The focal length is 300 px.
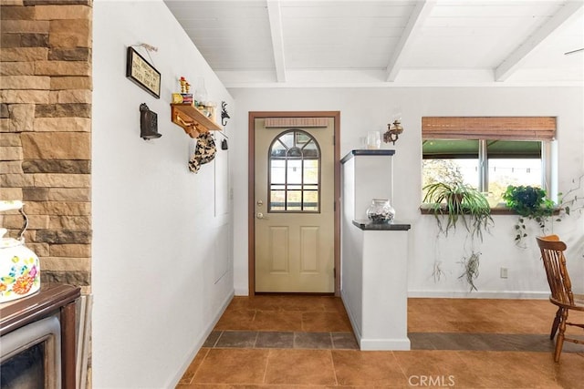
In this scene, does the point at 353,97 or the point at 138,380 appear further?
the point at 353,97

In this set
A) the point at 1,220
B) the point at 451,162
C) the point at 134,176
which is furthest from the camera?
the point at 451,162

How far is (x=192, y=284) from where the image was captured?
2145mm

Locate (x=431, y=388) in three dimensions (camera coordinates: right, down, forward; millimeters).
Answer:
(852, 1189, 1844)

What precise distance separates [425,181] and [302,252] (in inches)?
64.5

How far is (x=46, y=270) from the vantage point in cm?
111

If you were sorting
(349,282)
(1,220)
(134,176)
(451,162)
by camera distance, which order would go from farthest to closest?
(451,162)
(349,282)
(134,176)
(1,220)

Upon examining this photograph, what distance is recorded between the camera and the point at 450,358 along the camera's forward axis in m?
2.15

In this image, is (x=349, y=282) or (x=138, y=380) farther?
(x=349, y=282)

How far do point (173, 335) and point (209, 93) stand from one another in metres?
1.83

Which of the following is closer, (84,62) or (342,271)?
(84,62)

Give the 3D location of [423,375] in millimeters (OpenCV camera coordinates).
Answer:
(855, 1178, 1954)

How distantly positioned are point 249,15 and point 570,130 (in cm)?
362

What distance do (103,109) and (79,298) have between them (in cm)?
71

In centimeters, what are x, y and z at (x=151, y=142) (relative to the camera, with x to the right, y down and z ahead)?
(-73, -27, 155)

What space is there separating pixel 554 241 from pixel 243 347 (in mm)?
2376

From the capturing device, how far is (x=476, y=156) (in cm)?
345

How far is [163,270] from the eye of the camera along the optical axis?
66.5 inches

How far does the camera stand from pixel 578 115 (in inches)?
131

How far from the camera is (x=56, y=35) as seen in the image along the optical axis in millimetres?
1102

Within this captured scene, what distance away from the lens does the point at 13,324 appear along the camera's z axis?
2.52ft

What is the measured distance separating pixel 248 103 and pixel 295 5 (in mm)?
1362

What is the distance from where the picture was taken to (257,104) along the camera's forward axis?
345 cm
